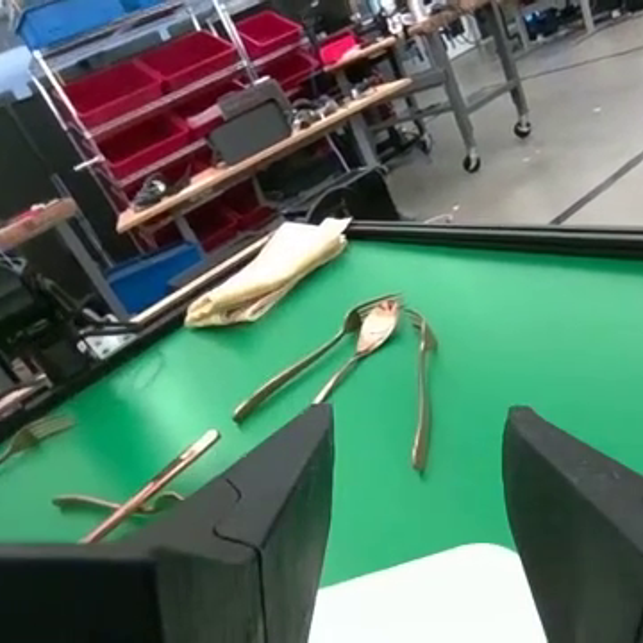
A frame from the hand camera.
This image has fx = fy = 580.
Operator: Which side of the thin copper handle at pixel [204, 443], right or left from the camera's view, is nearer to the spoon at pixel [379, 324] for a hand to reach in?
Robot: right
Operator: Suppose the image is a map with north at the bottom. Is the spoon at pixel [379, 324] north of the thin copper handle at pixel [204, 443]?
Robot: no
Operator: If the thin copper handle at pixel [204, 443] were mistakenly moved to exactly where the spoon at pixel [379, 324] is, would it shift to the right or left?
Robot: right
